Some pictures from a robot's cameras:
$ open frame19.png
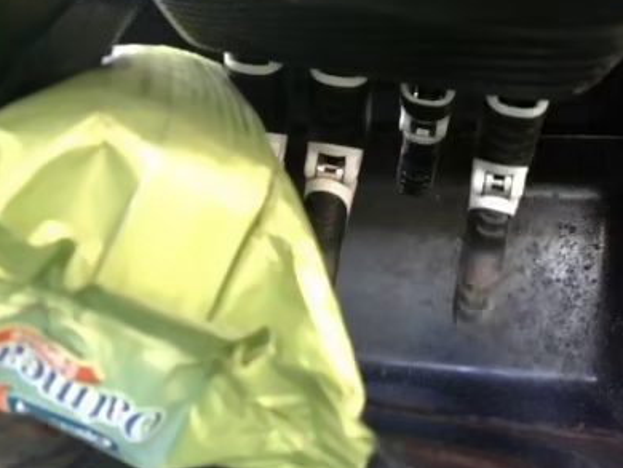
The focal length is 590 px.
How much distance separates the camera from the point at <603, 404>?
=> 317 mm.
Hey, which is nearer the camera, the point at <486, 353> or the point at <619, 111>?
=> The point at <619, 111>.
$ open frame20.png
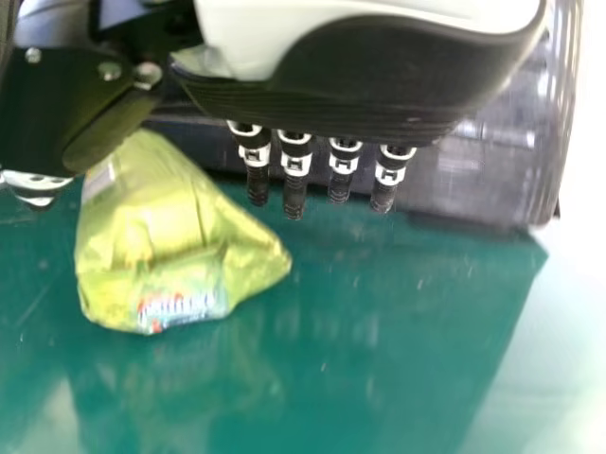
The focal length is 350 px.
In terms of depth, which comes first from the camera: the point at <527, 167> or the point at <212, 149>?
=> The point at <527, 167>.
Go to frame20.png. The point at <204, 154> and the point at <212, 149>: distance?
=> 8 mm.
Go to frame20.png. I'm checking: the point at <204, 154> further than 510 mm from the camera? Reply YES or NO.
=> NO.
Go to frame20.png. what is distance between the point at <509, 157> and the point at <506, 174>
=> 10 mm.
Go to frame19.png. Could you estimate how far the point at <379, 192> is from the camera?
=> 400 mm.
